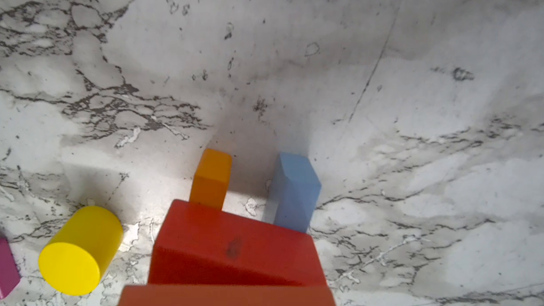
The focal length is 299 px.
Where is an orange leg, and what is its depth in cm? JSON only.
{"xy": [210, 178], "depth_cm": 11.9}
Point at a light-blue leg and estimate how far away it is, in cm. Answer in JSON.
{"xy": [295, 189], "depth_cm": 11.9}
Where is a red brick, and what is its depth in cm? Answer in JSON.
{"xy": [230, 245], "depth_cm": 10.5}
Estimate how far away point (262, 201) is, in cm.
15.4
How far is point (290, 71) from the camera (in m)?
0.130
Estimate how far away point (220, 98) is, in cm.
13.6
